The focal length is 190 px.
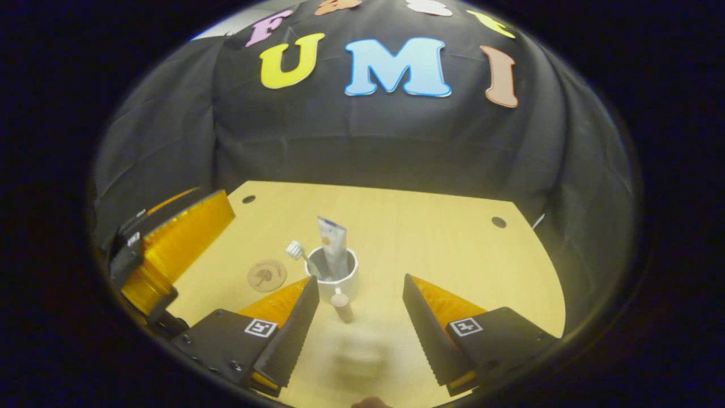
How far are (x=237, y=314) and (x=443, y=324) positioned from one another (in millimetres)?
112

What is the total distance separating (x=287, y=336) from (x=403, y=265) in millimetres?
301

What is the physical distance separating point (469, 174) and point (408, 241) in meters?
0.40

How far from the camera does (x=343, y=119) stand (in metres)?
0.57

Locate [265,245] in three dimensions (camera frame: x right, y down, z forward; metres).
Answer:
(-0.239, 0.098, 0.389)

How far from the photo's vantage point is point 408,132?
0.55 metres

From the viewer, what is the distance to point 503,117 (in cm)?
40.6

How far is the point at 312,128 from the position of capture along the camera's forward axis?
2.019 feet

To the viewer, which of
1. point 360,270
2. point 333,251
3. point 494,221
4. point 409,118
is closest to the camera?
point 333,251

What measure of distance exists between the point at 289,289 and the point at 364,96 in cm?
64.9

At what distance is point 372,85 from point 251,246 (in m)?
0.67

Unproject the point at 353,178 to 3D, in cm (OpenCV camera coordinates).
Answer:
(-4.3, -13.6, 68.6)

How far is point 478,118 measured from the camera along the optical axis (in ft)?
1.46

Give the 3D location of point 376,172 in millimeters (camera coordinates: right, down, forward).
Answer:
(44, -153, 653)

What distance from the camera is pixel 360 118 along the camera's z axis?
560 millimetres

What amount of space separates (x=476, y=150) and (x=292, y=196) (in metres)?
0.66

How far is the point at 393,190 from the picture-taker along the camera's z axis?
1.925 feet

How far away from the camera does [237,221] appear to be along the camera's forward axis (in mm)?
465

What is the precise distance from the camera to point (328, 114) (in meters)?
0.57

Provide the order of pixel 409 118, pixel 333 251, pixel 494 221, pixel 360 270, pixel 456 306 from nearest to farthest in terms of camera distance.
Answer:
pixel 456 306, pixel 333 251, pixel 360 270, pixel 494 221, pixel 409 118

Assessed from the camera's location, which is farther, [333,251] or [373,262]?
[373,262]

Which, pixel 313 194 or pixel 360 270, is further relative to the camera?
pixel 313 194

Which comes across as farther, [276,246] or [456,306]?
[276,246]
